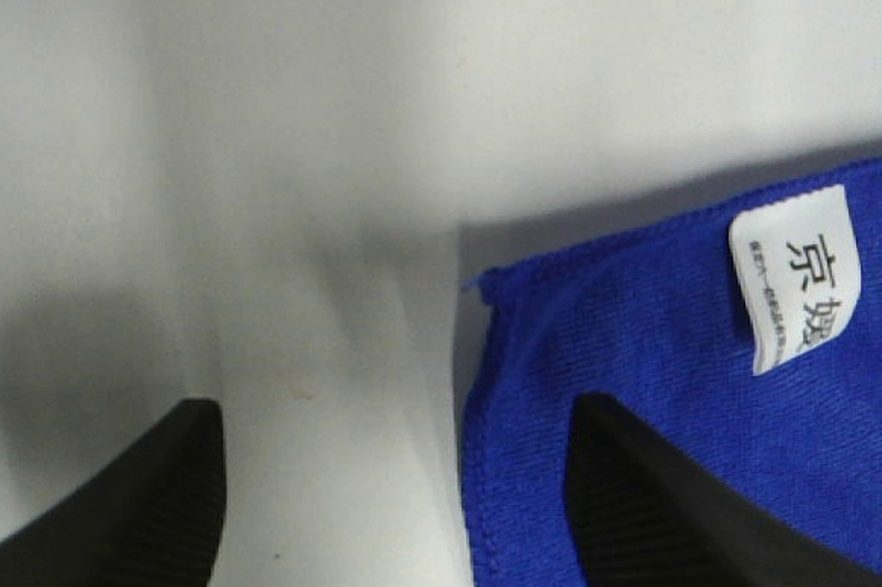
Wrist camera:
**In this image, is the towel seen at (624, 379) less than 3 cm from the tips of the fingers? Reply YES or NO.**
NO

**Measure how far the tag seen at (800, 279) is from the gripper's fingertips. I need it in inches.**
approximately 3.2 in

